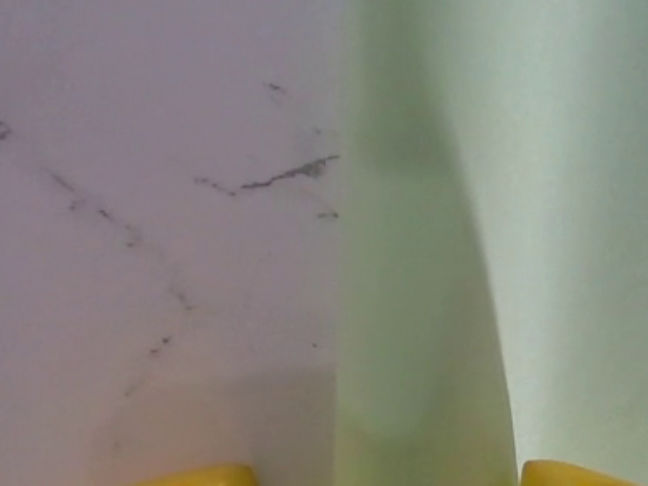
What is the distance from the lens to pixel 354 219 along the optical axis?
0.086m

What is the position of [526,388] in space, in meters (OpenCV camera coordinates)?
(0.029, 0.021, 0.090)

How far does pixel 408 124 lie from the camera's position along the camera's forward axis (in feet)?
0.278

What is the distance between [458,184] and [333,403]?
0.034 m

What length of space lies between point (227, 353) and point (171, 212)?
0.019m

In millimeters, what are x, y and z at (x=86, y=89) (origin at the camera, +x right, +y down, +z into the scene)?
(-28, -18, 81)

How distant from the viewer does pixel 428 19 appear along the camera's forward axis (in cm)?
8.3

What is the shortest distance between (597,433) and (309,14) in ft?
0.232

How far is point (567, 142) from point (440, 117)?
1.8 centimetres

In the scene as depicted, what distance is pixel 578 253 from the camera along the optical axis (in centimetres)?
8.9

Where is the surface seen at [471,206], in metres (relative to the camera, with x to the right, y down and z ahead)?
(0.020, -0.005, 0.087)

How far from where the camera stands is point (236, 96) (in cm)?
8.3

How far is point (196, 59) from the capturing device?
0.269ft

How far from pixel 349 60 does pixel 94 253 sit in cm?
4.0

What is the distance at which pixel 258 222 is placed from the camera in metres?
0.085

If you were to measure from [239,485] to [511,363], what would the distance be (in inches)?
1.60

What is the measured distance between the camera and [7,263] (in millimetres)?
83

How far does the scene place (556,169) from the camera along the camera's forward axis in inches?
3.43
